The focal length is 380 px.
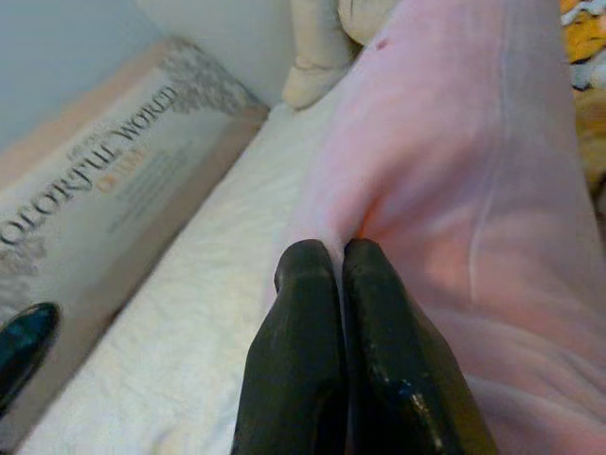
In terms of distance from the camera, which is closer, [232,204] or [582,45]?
[582,45]

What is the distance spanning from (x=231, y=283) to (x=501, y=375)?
0.571 m

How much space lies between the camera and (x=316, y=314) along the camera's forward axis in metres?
0.065

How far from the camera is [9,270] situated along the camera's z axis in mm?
849

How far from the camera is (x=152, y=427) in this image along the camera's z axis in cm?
48.7

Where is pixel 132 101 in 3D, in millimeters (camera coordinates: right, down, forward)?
(-498, -357, 1097)

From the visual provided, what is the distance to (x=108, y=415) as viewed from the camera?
1.968 ft

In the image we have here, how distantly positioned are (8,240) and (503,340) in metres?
1.058

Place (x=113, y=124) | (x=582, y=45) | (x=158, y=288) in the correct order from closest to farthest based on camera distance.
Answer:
(x=582, y=45) → (x=158, y=288) → (x=113, y=124)

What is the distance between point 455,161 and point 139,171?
1.047 metres

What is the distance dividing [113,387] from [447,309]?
71.4cm

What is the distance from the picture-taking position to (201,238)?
2.902 feet

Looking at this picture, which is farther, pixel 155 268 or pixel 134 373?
pixel 155 268

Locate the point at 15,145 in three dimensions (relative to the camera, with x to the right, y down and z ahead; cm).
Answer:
(-70.6, -19.5, 92.6)

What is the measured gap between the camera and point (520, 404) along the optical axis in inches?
3.21

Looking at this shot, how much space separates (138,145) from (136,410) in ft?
2.447

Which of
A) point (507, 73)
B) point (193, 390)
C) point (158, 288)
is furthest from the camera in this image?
point (158, 288)

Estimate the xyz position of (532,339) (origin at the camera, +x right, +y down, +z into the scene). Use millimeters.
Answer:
(59, 30, 98)

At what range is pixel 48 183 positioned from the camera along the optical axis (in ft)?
3.050

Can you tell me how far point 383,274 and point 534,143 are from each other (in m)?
0.117

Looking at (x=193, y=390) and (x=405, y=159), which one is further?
(x=193, y=390)

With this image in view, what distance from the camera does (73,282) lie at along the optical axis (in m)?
0.877

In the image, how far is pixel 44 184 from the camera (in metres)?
0.925
